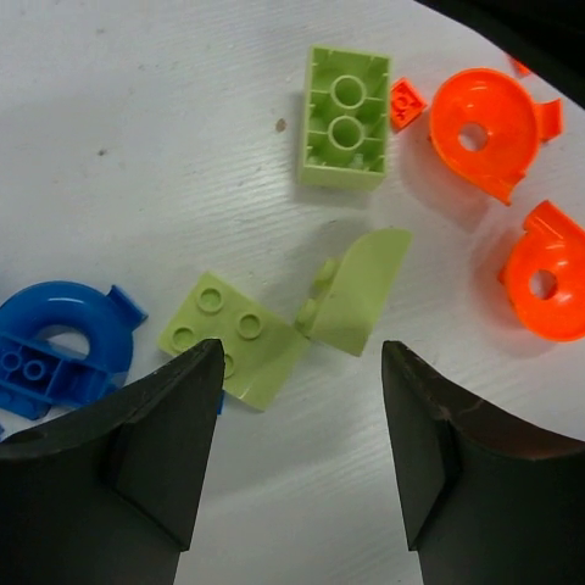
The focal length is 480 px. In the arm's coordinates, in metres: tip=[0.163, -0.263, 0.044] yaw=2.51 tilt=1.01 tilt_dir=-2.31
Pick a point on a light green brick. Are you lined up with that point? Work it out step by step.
Light green brick: pixel (344, 124)
Going straight down, the gripper lands at: (300, 351)
Error right in the image ≈ 0.015 m
Error up in the image ≈ 0.084 m
Image right, in the arm's axes = (cos(yaw), sin(yaw)) = (cos(2.51), sin(2.51)) = (-0.807, 0.590)
Image up, in the arm's axes = (-sin(yaw), cos(yaw)) = (-0.590, -0.807)
Move = error right × image right + error up × image up = 0.015 × (-0.807, 0.590) + 0.084 × (-0.590, -0.807) = (-0.062, -0.059) m
New position = tip + move = (0.163, -0.263) + (-0.062, -0.059) = (0.101, -0.322) m
Distance to move = √((-0.062)² + (-0.059)²) = 0.086 m
Lined up (within 0.02 m)? 0.086 ≥ 0.02, so no
